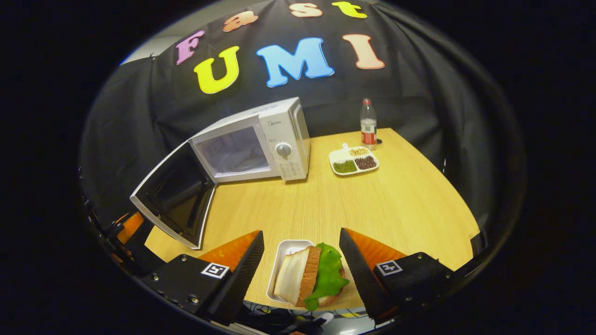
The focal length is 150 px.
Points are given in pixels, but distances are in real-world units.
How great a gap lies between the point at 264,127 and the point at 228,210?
1.006 feet

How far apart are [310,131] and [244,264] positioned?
0.745 metres

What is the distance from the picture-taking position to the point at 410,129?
0.639m

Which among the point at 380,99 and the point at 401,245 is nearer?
the point at 401,245

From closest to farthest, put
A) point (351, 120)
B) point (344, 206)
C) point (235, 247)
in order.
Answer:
1. point (235, 247)
2. point (344, 206)
3. point (351, 120)

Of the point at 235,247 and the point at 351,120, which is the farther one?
the point at 351,120

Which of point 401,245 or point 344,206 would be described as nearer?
point 401,245

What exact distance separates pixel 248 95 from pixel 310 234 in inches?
30.26

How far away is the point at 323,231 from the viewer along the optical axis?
29.5 cm

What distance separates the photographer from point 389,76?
1.682ft

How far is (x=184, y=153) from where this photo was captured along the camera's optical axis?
382 millimetres

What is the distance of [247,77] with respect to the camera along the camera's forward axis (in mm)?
600

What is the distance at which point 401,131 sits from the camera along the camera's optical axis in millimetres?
668

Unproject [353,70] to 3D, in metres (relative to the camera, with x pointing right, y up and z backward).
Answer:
(0.271, 0.562, -0.541)

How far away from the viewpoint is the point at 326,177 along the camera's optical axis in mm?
455

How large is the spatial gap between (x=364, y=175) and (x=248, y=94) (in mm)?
703

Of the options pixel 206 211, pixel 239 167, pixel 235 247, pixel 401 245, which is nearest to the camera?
pixel 235 247

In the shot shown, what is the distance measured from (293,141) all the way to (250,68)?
23.70 inches

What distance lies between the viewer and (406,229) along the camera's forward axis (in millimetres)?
234

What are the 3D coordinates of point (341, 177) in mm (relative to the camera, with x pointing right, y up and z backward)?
(130, -21, -440)

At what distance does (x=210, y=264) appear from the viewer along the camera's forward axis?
0.213ft

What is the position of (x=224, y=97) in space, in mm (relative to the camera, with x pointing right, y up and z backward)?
(-415, 470, -662)

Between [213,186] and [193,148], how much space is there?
0.633 ft
